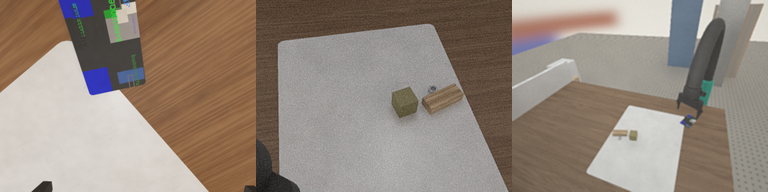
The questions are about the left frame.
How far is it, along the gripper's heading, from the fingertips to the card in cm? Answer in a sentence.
Moving straight along its axis, the tool tip reaches the level of the card after 7.3 centimetres.
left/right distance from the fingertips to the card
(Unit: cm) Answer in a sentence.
To line the gripper up with the card, it needs to move 2.9 centimetres to the left.
